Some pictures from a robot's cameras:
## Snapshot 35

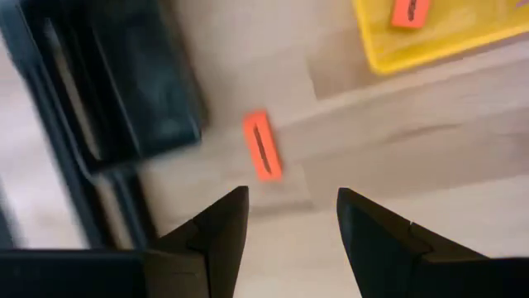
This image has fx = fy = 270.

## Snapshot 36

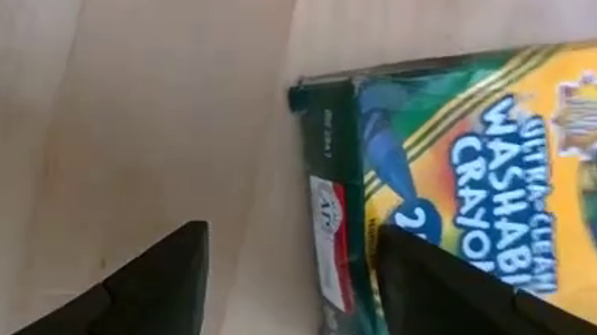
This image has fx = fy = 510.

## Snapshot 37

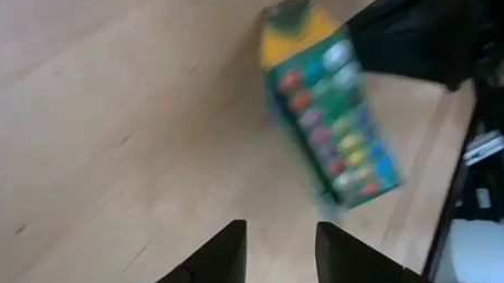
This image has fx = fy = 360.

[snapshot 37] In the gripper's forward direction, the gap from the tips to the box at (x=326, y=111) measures 2.7 cm.
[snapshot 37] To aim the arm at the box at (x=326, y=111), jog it 1.7 cm to the right and 3.4 cm up.
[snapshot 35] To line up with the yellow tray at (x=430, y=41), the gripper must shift right.
